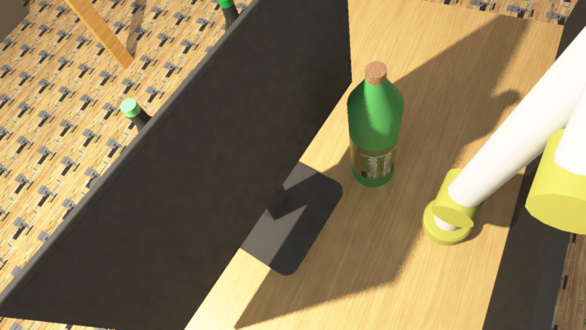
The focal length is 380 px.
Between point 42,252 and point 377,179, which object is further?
point 377,179

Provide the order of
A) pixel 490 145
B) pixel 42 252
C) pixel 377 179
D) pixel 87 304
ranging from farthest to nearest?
1. pixel 377 179
2. pixel 490 145
3. pixel 87 304
4. pixel 42 252

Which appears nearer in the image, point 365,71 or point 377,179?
point 365,71

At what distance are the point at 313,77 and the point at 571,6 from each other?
1.71 metres

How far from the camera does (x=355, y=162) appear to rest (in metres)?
0.72

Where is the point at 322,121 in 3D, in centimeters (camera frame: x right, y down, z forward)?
(5.6, -8.4, 73.0)

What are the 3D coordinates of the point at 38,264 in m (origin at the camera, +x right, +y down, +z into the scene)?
(-0.215, 0.084, 0.322)

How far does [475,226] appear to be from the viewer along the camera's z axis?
2.334ft

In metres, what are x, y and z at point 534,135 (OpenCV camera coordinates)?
(0.235, -0.028, 0.369)

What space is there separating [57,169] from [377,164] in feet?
5.42

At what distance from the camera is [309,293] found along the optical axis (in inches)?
27.91

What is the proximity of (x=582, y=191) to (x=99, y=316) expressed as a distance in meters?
0.48

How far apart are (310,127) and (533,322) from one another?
0.43m

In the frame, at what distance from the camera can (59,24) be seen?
7.422 feet

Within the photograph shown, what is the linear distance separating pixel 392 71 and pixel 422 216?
1.211 feet

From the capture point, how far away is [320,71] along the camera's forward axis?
62.6cm

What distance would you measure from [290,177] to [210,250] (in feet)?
0.94

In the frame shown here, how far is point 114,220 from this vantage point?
1.229ft

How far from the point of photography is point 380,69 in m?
0.53

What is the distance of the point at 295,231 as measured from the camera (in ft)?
2.48

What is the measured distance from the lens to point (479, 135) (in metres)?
0.79

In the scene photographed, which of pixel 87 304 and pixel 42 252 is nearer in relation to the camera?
pixel 42 252

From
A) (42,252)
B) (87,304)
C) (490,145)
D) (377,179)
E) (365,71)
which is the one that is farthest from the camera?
(377,179)
